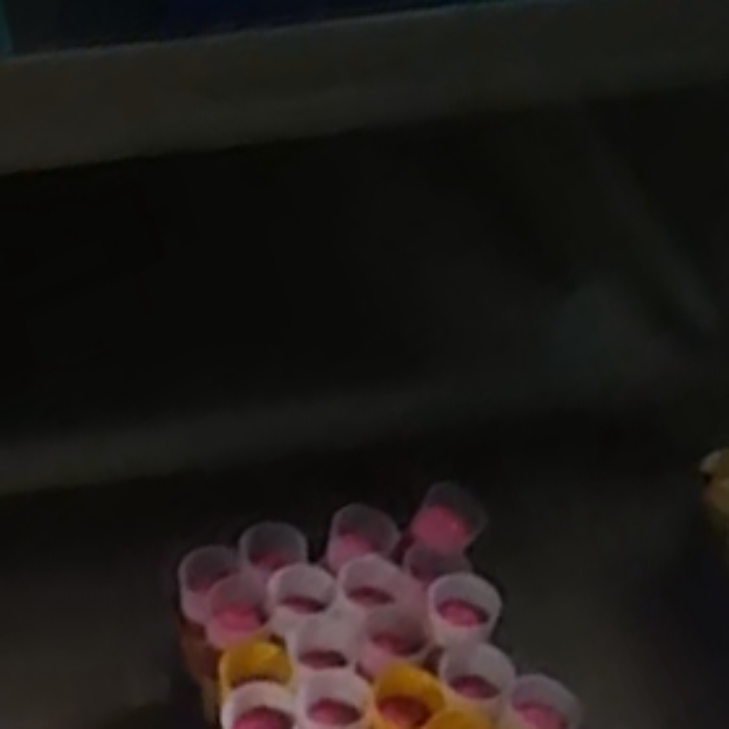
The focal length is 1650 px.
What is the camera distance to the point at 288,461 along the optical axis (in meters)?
1.728

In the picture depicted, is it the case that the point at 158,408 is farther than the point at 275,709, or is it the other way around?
the point at 158,408

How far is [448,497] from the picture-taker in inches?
57.88

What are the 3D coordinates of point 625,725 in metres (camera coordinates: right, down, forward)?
(0.247, 0.341, 1.562)

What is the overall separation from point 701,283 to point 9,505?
2.412ft

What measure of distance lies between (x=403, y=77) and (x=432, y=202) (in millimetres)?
146

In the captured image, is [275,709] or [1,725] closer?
[275,709]

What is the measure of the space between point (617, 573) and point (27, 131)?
72.1cm

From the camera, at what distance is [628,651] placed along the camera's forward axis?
1.594m

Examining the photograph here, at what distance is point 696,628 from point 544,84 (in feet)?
1.746

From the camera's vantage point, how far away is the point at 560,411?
67.30 inches

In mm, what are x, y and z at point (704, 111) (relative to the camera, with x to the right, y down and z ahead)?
(315, -235, 1572)

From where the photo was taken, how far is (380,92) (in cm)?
148.5

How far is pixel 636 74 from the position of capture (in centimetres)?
154.5

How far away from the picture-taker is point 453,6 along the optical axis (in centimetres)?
145.5

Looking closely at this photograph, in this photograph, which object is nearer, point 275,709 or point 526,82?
point 275,709

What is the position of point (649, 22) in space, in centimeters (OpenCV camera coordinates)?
(25.5, -30.6, 151.9)

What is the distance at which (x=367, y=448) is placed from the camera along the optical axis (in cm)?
173.4

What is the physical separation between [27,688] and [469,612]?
47.0 centimetres

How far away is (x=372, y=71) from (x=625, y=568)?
55.5 centimetres

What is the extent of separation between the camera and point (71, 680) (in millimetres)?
1587
